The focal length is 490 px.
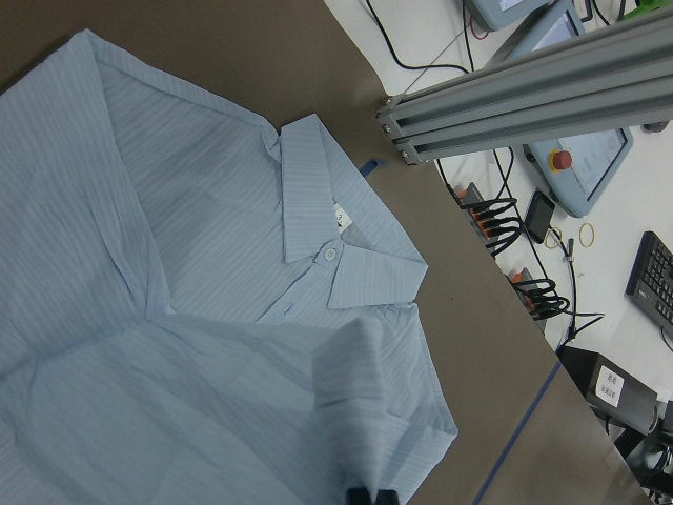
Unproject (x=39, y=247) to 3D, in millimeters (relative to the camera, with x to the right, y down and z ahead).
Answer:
(-207, -5, 340)

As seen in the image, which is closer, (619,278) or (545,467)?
(545,467)

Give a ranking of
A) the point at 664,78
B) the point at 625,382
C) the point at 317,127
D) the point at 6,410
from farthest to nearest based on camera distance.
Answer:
1. the point at 625,382
2. the point at 317,127
3. the point at 6,410
4. the point at 664,78

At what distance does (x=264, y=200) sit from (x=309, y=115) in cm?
9.2

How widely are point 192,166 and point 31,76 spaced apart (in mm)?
123

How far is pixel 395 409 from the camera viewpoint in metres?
0.519

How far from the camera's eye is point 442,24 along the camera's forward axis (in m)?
0.675

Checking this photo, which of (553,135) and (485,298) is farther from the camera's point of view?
(485,298)

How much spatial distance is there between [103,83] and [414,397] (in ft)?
1.367

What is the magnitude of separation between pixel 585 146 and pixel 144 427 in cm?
79.8

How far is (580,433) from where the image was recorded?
70.9cm

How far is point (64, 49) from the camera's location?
1.126 feet

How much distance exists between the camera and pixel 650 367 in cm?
102.5

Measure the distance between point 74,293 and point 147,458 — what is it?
13.9 centimetres

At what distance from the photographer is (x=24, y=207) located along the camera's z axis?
335 millimetres

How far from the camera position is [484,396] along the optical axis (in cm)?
59.4

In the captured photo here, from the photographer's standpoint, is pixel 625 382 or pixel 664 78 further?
pixel 625 382

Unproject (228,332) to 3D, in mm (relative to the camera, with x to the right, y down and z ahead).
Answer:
(-92, 66, 413)

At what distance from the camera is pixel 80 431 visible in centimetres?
35.3

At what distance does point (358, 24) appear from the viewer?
60.1 cm

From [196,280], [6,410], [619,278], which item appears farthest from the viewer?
[619,278]

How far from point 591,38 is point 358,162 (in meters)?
0.226

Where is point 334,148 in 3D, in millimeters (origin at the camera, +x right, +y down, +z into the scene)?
(-2, -101, 464)
